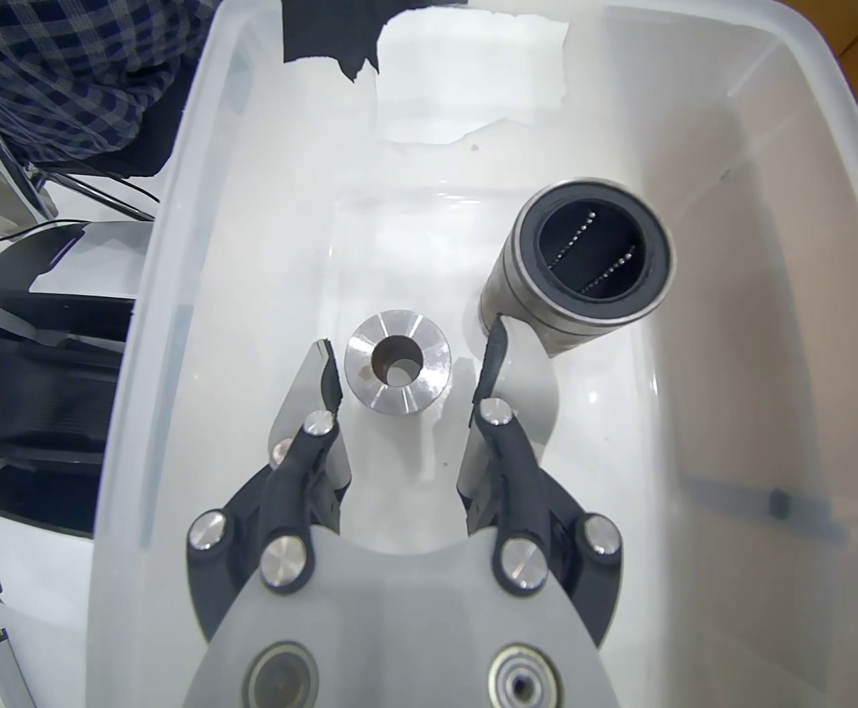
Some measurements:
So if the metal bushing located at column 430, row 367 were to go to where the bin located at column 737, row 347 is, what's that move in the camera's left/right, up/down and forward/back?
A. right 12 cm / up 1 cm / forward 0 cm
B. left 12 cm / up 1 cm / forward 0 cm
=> A
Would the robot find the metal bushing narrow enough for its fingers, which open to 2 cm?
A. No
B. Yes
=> A
